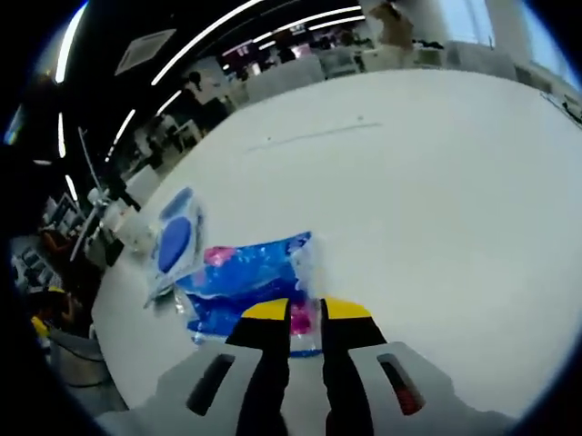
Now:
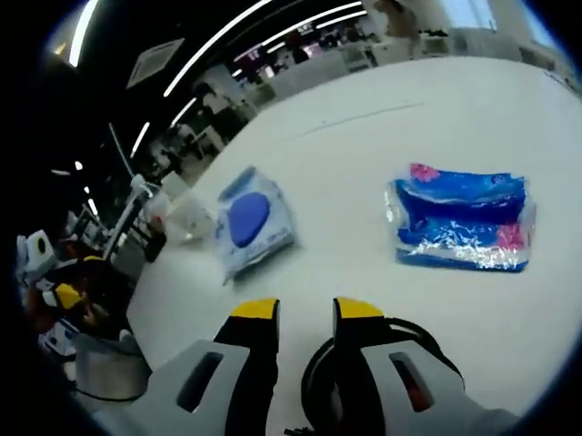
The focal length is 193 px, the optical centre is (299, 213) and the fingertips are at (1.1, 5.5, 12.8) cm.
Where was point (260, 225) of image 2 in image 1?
[178, 254]
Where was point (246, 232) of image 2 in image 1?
[168, 259]
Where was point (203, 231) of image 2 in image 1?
[144, 248]
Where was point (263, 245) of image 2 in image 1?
[172, 279]
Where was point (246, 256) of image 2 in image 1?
[160, 286]
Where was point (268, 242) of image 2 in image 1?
[175, 277]
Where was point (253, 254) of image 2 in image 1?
[163, 286]
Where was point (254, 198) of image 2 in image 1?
[181, 223]
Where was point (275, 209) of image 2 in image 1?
[192, 240]
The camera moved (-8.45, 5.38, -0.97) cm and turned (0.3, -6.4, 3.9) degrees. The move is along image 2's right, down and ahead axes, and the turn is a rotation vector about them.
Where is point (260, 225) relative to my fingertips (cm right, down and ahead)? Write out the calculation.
Same point in image 1: (178, 254)
Lens distortion: too large to triangulate
Depth by eye ≈ 24.6 cm
Right of the camera = (x - centre x) × depth / focal length = (260 - 299) × 24.6 / 193 = -5.0 cm
Down from the camera = (y - centre y) × depth / focal length = (225 - 213) × 24.6 / 193 = 1.5 cm
From the fingertips = (right, down, depth) - fingertips = (-5.0, 1.5, 24.6) - (1.1, 5.5, 12.8) = (-6.1, -4.0, 11.8) cm
Between the fingers? no
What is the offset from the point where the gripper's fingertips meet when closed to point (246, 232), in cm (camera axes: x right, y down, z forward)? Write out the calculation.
Same point in image 1: (168, 259)
Lens distortion: too large to triangulate
Depth by eye ≈ 24.7 cm
Right of the camera ≈ -7.0 cm
Down from the camera ≈ 2.6 cm
From the fingertips = (right, down, depth) - fingertips = (-7.0, 2.6, 24.7) - (1.1, 5.5, 12.8) = (-8.1, -2.9, 11.9) cm
Between the fingers? no
